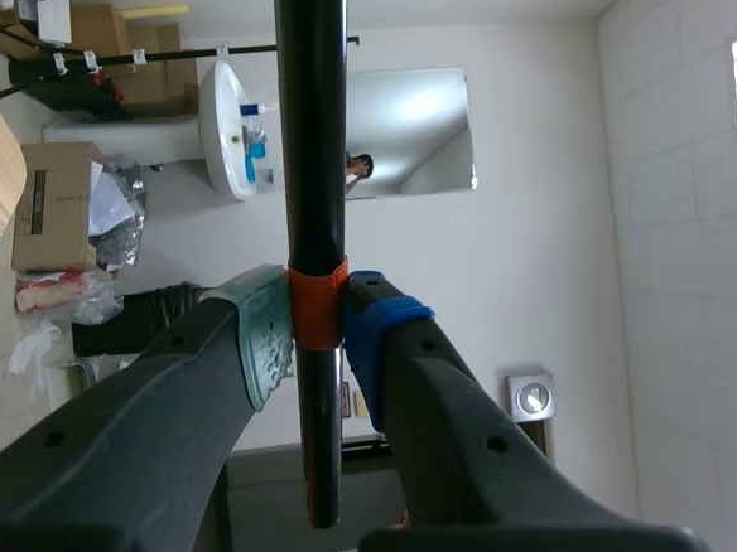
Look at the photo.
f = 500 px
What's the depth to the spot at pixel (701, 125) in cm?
188 cm
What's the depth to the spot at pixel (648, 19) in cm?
209 cm
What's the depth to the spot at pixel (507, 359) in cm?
248 cm
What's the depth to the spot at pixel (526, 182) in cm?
246 cm
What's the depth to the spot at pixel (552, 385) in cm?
246 cm
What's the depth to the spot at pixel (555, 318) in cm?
249 cm
